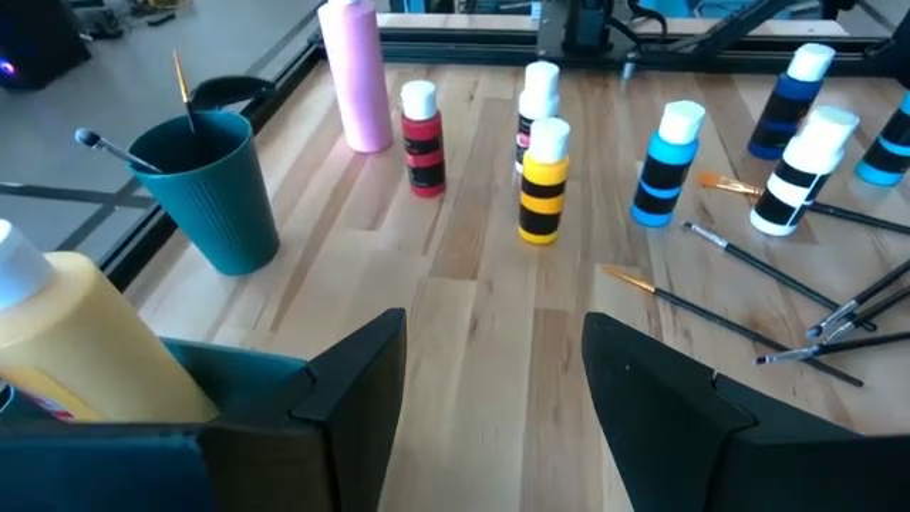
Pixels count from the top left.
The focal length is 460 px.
Operator: Of the two sideways gaps around the teal cup, is the gap to the left border the smaller one?
Robot: yes
Operator: Is it untrue that the tall pink squeeze bottle at (x=349, y=44) is not right of the teal cup?
Robot: yes
Operator: If the arm must stay on the far side of the tall pink squeeze bottle at (x=349, y=44) from the paintbrush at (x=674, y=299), which side of the tall pink squeeze bottle at (x=349, y=44) should it be on, left or right?
Robot: left
Operator: The paintbrush would fall on which page of a book spread, right or left, if the image is printed mirrored?
Robot: left
Operator: Which is safer from a crop that removes the top part of the photo, the teal cup or the tall pink squeeze bottle at (x=349, y=44)?
Robot: the teal cup
Operator: A horizontal line sweeps up the photo from the bottom edge. Which of the teal cup or the paintbrush does it touch first?
Robot: the paintbrush
